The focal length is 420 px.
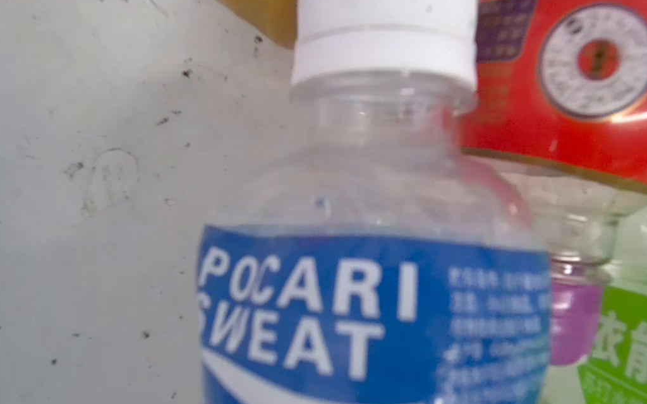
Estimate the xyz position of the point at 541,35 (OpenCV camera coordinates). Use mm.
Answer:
(40, -29, 79)

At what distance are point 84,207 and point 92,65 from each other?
36 mm

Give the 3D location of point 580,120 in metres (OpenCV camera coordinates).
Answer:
(0.047, -0.014, 0.076)

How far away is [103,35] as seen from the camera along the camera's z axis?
11.9cm

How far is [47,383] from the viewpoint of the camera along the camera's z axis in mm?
121

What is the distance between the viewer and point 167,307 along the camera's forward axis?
122mm

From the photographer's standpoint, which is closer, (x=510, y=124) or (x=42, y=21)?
(x=510, y=124)

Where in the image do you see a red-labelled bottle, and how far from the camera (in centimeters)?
[601, 77], 7.5 centimeters

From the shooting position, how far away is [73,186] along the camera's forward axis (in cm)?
12.0

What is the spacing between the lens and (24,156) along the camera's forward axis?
0.12 m

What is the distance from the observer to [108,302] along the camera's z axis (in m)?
0.12

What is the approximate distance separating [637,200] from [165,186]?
0.373ft

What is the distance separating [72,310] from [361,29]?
107 millimetres

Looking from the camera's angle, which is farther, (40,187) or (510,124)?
(40,187)

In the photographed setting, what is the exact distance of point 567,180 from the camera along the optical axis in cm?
8.1

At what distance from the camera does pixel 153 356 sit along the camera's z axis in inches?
4.80

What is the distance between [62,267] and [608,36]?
0.14 m

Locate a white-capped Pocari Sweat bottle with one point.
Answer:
(364, 362)
